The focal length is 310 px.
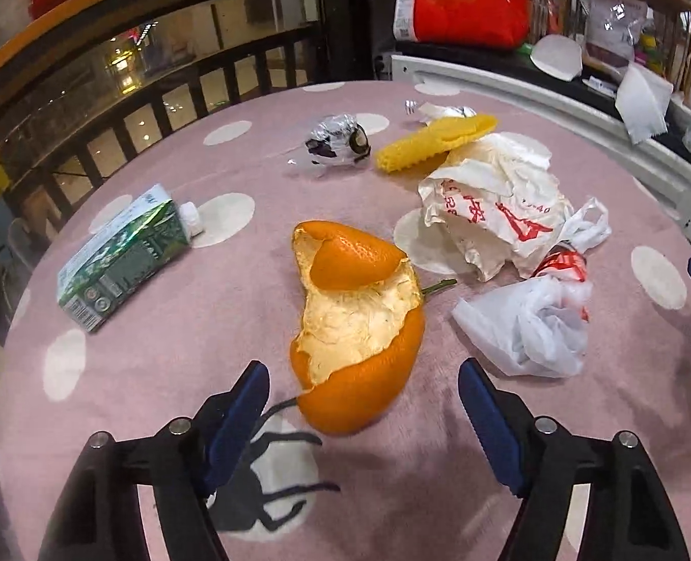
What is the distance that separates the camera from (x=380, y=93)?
15.86 inches

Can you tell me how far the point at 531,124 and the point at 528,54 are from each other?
0.377 metres

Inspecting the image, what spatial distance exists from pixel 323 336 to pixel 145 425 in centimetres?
12.3

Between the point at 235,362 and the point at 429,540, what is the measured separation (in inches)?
5.25

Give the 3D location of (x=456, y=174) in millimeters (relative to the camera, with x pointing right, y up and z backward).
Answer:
(60, 58, -157)

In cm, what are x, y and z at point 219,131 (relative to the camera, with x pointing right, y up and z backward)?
(-18.3, 21.2, -38.4)

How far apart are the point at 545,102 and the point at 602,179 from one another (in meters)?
0.313

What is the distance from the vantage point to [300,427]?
0.448ft

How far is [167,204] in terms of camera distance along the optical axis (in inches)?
7.46

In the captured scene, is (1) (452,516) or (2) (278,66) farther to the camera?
(2) (278,66)

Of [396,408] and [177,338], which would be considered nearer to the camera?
[396,408]

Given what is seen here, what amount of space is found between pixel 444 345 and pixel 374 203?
12.5 centimetres

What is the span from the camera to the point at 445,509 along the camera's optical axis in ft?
0.341

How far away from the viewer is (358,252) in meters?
0.141

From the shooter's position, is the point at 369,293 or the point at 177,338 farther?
the point at 177,338

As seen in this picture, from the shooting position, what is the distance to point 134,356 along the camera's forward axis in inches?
6.67

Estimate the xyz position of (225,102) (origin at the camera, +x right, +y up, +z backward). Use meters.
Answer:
(-0.442, 0.638, -0.936)

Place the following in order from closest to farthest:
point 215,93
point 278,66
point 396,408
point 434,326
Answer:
point 396,408
point 434,326
point 215,93
point 278,66

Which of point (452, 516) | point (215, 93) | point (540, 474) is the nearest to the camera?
point (540, 474)

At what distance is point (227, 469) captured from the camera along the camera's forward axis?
0.071 metres

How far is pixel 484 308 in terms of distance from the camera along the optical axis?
0.144m

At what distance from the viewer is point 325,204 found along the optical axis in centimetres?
23.9

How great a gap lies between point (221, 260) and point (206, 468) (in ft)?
0.562
